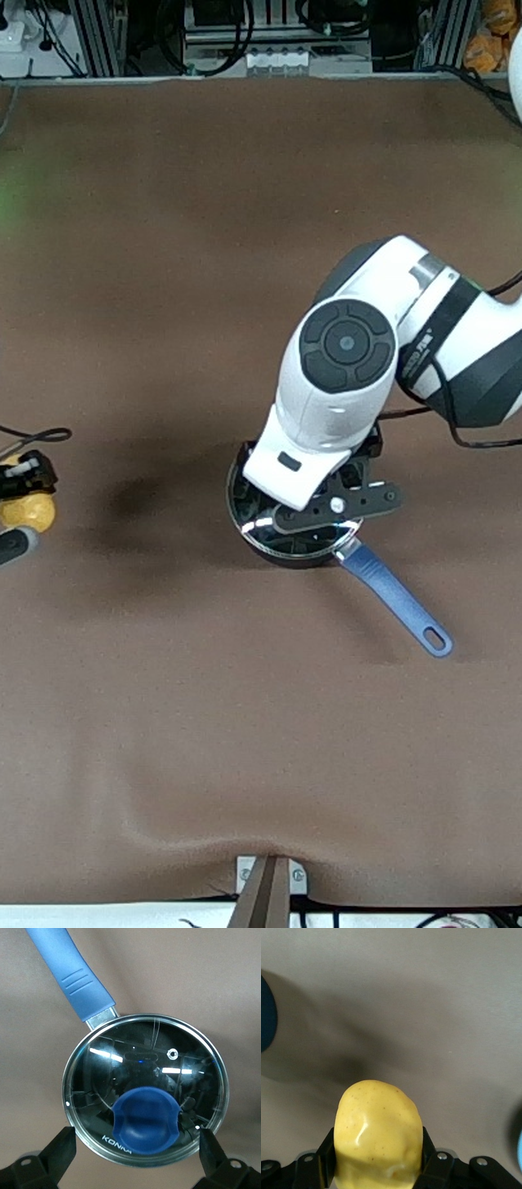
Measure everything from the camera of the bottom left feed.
depth from camera for the blue knob located at (146, 1119)
[cm] Answer in a sentence.
As far as I can tell, the blue knob located at (146, 1119) is 18.0cm from the camera.

Measure the width of the blue knob located at (146, 1119) from the image. [cm] Answer in a sentence.
Edge to edge, the blue knob located at (146, 1119) spans 5.4cm.

